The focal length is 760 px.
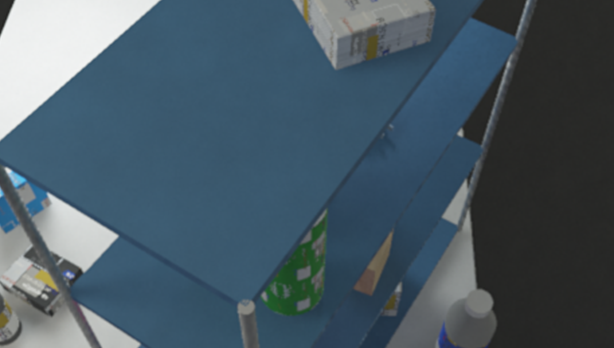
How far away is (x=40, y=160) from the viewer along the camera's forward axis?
1.524ft

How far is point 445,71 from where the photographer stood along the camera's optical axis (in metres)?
0.768

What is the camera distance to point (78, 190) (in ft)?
1.483

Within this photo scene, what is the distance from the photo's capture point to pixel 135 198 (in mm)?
449

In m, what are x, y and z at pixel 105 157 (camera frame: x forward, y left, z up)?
(0.466, 0.122, 0.010)

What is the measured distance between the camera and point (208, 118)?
48.4 centimetres

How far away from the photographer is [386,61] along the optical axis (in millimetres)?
515

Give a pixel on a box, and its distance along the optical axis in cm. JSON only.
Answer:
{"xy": [36, 281], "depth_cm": 102.7}

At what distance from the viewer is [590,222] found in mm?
1896

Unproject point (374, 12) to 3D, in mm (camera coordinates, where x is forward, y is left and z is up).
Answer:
(499, -45, 106)

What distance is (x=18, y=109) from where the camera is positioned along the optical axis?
1.240m

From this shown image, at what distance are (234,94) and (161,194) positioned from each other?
8.7cm

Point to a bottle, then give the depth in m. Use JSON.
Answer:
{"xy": [465, 335], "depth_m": 0.879}
